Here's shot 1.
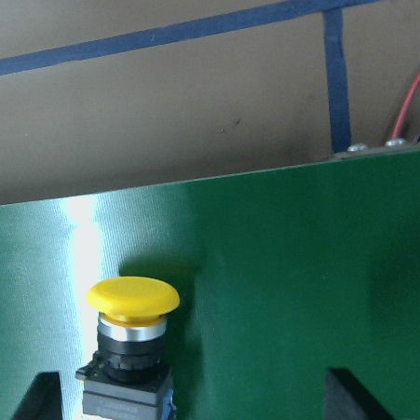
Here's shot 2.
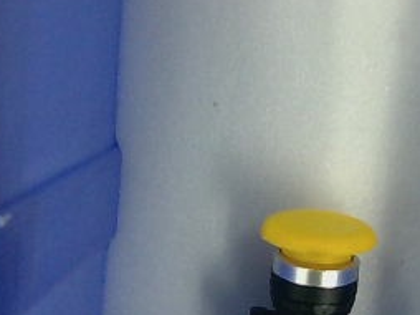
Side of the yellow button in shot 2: right.
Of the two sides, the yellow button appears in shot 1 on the left.
